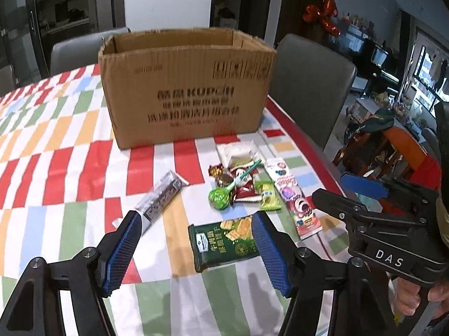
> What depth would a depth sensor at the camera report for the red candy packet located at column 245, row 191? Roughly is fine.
That's 9 in.
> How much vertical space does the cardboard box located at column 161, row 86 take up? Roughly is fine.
I'd say 6 in.
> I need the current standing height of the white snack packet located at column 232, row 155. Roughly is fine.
I'd say 1 in.
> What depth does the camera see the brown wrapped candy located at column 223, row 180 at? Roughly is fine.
Its depth is about 9 in.
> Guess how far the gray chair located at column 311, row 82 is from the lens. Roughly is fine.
Looks like 24 in.
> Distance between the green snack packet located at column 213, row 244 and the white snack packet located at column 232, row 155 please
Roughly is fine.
About 5 in.
